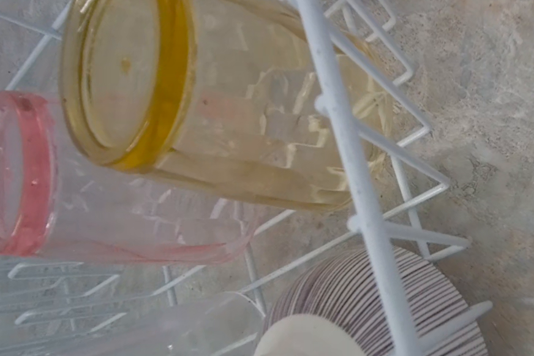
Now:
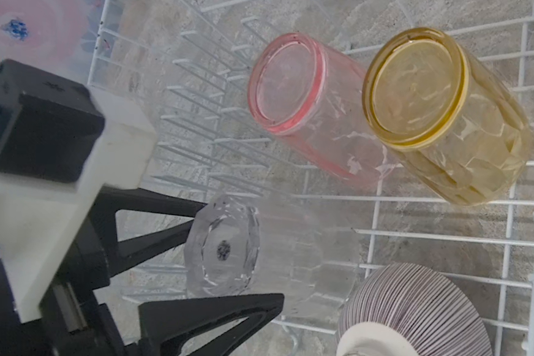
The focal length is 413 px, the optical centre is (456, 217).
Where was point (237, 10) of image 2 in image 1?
hidden
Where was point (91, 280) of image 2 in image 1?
moved
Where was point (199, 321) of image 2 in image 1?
moved
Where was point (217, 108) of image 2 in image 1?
hidden
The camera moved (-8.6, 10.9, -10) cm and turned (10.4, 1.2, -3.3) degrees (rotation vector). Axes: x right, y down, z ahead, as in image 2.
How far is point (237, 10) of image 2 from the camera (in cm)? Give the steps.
Same point in image 1: hidden, so can't triangulate
Estimated depth: about 50.5 cm
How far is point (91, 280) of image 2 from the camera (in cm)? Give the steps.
Same point in image 1: it moved, so can't triangulate
Estimated depth: about 21.1 cm
